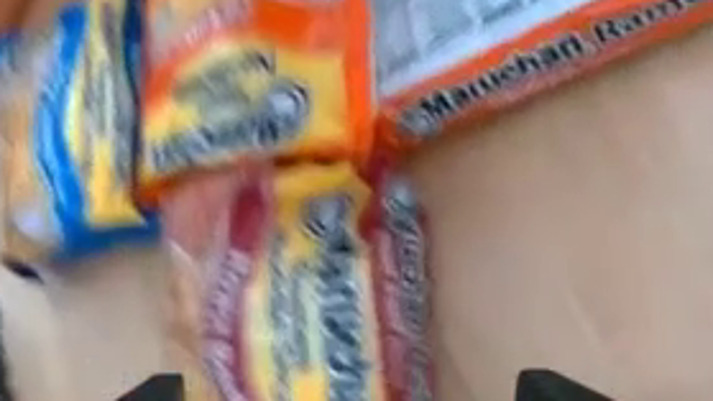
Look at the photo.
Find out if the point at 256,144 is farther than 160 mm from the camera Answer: Yep.
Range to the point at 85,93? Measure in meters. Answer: About 0.38 m.
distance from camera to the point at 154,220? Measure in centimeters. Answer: 35 cm or so.
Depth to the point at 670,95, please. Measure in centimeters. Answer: About 27 cm.
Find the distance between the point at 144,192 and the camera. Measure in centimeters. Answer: Roughly 34 cm from the viewpoint.
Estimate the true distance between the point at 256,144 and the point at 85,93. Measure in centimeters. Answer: Around 13 cm.
